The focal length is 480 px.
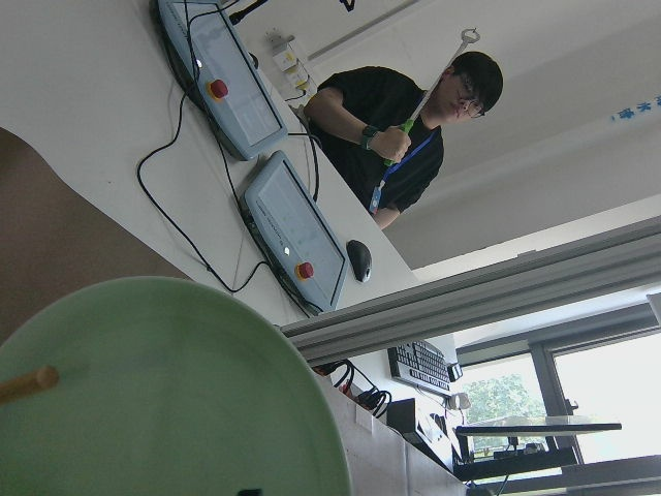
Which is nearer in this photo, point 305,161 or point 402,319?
point 402,319

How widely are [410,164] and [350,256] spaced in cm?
66.6

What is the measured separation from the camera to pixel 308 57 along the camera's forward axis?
2375 mm

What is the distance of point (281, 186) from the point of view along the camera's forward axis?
92.7 centimetres

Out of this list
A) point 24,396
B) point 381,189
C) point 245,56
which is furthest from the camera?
point 381,189

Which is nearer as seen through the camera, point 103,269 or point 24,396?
point 24,396

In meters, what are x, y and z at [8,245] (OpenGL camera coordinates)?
(-0.236, 0.004, -0.351)

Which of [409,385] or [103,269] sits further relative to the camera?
[409,385]

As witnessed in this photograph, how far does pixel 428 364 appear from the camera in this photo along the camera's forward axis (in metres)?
1.405

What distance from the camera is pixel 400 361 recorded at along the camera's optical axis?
122.5 centimetres

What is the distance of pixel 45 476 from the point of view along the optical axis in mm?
184

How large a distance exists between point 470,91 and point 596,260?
49.11 inches

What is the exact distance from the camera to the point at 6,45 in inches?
20.58

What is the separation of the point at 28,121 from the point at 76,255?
222 millimetres

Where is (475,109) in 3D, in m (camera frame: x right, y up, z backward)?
(0.474, 0.465, -1.577)

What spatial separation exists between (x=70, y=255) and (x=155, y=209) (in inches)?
10.38

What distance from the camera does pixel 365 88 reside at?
1.563m

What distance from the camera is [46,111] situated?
0.544 meters

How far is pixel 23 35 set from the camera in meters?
0.545

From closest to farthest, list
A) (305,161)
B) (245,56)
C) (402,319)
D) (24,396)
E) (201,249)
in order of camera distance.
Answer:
(24,396)
(402,319)
(201,249)
(245,56)
(305,161)

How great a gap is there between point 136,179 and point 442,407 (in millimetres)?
1163

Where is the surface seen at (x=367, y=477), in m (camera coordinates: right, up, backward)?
(0.053, -0.335, -0.708)

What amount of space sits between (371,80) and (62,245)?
53.17 inches
